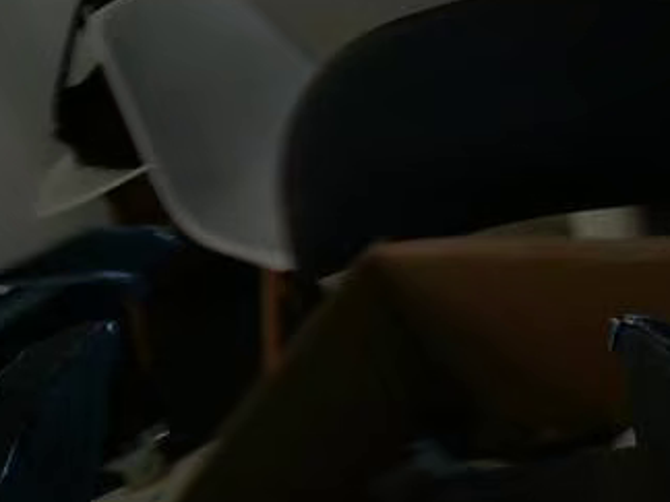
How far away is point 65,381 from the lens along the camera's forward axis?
0.304 ft

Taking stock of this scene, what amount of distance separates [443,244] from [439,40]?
0.16 metres

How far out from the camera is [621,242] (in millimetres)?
595

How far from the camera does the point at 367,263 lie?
67.5cm

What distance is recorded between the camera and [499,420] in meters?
0.72

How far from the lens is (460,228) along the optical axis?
2.262 feet

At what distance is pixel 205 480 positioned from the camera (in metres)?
0.51

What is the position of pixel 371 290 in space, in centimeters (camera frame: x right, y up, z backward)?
(2.8, -3.0, -67.2)

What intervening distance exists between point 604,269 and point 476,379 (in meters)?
0.17

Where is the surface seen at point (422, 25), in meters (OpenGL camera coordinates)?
(0.071, 0.183, -0.681)

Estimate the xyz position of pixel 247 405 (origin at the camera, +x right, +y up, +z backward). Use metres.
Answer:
(-0.058, -0.101, -0.555)

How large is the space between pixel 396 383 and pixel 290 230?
0.16m

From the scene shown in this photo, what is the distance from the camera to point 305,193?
28.05 inches

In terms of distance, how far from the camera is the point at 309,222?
71.7cm

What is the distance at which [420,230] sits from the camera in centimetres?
70.0
